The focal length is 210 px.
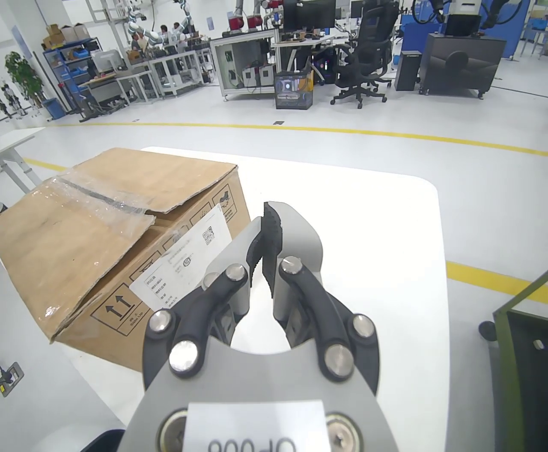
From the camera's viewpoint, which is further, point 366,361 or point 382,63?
point 382,63

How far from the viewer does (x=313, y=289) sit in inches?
3.12

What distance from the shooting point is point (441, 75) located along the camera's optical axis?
2479 mm

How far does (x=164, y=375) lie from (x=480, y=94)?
4166 millimetres

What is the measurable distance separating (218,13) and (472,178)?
20.558 ft

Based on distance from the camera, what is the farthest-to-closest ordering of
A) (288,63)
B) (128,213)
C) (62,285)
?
1. (288,63)
2. (128,213)
3. (62,285)

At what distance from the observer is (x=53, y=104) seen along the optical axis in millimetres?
4328

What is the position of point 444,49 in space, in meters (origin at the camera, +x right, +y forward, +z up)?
(2.258, 2.305, 2.217)

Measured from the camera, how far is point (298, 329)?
0.278 feet

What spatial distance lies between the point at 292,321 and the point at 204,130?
2936 mm

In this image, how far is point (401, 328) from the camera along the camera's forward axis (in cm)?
24.6

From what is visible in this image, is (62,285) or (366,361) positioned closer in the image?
(366,361)

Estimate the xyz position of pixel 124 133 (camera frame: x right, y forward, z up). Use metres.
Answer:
(-2.188, 2.999, 1.349)

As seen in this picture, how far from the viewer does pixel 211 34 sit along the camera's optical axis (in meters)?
4.816

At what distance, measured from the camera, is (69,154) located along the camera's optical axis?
8.782ft

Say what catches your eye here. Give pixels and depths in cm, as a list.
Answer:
- white label (184, 260): 23.1 cm

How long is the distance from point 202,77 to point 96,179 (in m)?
5.787

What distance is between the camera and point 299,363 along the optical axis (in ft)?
0.197
